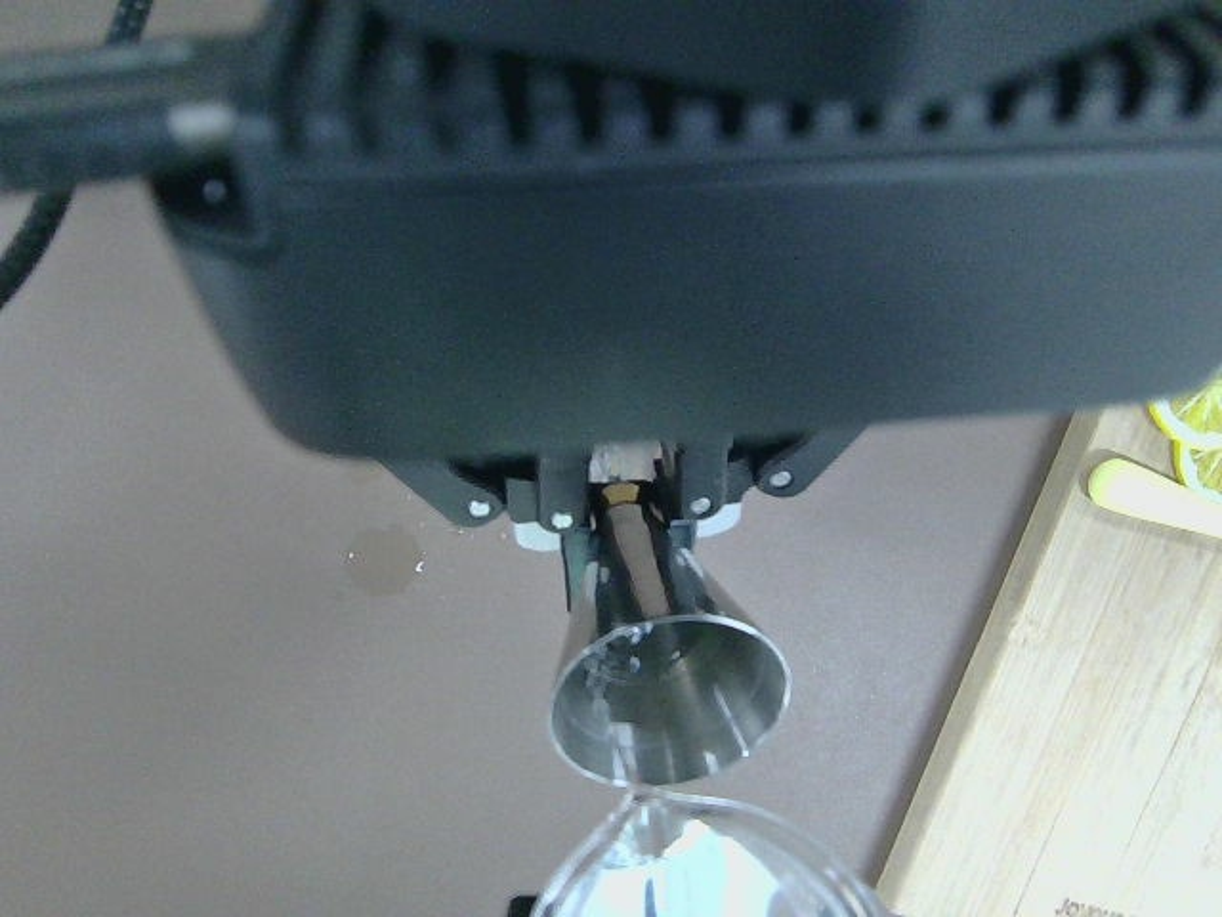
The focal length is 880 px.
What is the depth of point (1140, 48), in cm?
6.0
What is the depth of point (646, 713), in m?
0.205
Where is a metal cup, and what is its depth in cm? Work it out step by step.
Location: (673, 686)
Opposite edges: (571, 582), (723, 766)
Apparent size = √((723 - 571)² + (766 - 582)²) = 239 px
Physical size ≈ 5.3 cm
Depth = focal length · physical size / apparent size = 880 · 5.3 / 239 = 19.5 cm
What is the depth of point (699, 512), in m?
0.199
